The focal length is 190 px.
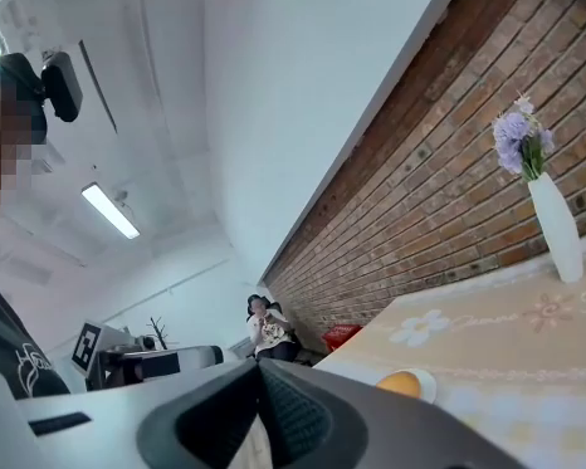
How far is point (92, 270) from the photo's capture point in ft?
8.089

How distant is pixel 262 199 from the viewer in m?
1.669

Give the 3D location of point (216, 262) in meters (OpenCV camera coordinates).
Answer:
(-1.404, 0.493, 3.306)

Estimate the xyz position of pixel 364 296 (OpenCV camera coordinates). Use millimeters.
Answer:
(497, 407, 1248)

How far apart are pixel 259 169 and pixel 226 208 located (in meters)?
1.444

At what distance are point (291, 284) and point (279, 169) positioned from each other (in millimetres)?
1468

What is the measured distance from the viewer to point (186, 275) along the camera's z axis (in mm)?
3033

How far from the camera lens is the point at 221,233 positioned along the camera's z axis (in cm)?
359.8

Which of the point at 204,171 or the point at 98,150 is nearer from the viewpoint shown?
the point at 98,150

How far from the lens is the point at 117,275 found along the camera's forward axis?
2620mm

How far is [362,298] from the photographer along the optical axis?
4.157 ft

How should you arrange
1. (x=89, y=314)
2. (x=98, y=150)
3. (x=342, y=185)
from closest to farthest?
(x=342, y=185) < (x=98, y=150) < (x=89, y=314)

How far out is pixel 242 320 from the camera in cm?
293.0

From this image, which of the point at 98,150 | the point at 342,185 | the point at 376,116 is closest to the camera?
the point at 376,116

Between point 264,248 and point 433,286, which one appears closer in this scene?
point 433,286

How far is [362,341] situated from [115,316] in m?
3.944

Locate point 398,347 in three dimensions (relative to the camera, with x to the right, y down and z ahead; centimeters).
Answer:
(30.4, 29.8, 45.0)

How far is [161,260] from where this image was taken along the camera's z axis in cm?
302.0

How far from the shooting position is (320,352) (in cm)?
230.9

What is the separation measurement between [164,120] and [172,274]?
2535mm

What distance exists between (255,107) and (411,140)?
96.5 centimetres

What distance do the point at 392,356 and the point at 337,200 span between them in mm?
897

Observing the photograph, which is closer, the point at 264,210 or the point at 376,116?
the point at 376,116
